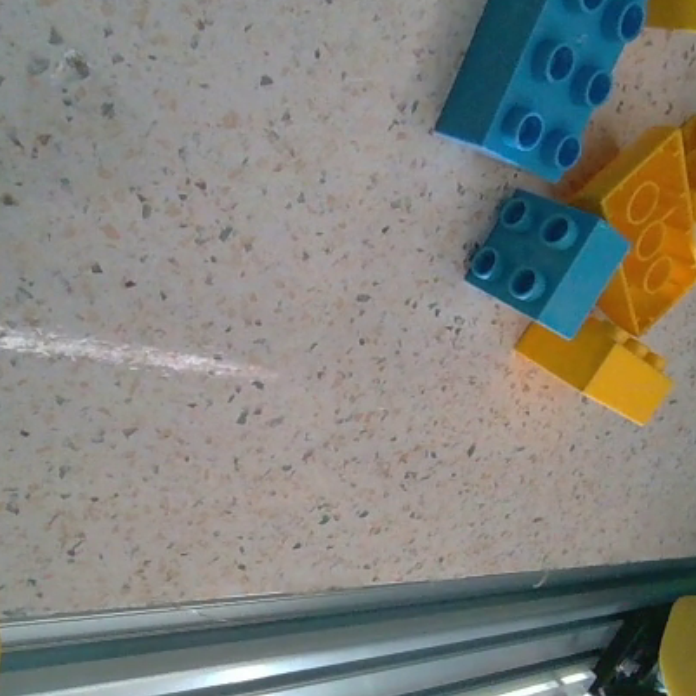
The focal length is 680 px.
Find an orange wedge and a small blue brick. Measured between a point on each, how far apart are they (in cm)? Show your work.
Orange wedge: at (648, 224), depth: about 20.6 cm
Small blue brick: at (544, 262), depth: about 18.6 cm
Offset across the image: about 4.2 cm
Depth offset = 20.6 - 18.6 = 2.0 cm
Total distance = sqrt(offset across the image^2 + depth offset^2) = sqrt(4.2^2 + 2.0^2) = 4.7 cm
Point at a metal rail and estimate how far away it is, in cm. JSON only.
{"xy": [283, 632], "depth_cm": 25.5}
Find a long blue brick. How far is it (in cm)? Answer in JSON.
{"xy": [552, 59], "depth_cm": 16.2}
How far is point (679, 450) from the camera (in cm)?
33.9
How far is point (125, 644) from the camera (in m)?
0.222
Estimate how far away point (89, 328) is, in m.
0.155
